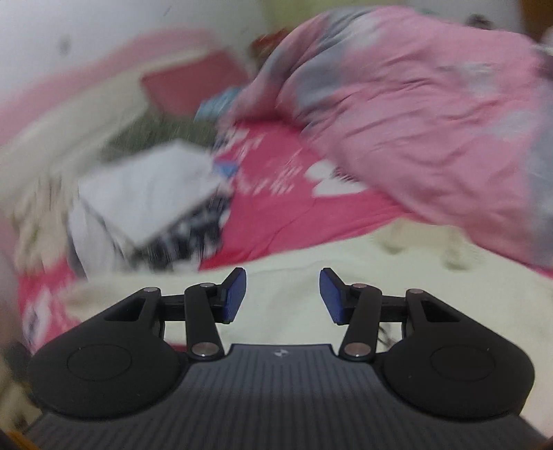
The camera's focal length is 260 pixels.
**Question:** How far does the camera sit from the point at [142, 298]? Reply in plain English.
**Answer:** The camera is 3.0 inches from the point at [142, 298].

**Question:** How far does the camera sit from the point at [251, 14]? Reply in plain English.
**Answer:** The camera is 58.2 inches from the point at [251, 14].

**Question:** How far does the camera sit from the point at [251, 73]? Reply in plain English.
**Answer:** The camera is 55.2 inches from the point at [251, 73].

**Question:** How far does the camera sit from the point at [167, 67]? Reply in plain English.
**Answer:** The camera is 39.4 inches from the point at [167, 67].

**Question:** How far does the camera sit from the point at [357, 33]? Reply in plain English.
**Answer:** The camera is 20.4 inches from the point at [357, 33].

